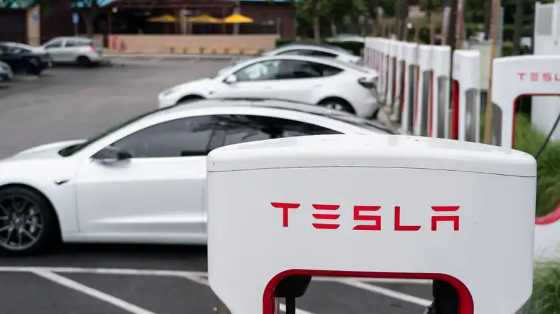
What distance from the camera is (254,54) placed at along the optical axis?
187 ft

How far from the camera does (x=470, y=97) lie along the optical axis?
8392 millimetres

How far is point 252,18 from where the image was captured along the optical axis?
62653 mm

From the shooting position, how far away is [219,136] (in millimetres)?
7819

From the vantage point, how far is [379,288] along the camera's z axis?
719 cm

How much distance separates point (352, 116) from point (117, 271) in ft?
9.01

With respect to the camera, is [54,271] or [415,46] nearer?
[54,271]

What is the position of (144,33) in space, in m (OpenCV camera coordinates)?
(-9.84, -8.94, 62.52)

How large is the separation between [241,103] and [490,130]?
2.44 m

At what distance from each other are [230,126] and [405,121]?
30.5 ft

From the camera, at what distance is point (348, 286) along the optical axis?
23.6ft

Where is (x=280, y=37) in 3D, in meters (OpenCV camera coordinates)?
(0.02, -8.63, 62.28)

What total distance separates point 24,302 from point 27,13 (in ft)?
173

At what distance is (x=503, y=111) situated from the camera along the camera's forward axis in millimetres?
7459

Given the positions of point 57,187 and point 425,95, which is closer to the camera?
point 57,187

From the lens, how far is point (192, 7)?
6063 cm

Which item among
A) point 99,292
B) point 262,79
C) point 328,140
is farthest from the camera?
point 262,79

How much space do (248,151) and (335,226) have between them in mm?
346

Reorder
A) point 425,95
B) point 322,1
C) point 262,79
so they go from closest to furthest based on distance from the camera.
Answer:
point 425,95 < point 262,79 < point 322,1

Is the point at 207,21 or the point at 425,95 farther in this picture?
the point at 207,21

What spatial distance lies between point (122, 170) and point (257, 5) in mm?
55798

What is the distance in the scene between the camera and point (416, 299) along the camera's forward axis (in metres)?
6.89

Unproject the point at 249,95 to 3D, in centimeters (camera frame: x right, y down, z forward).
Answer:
(-62, -123, 1738)
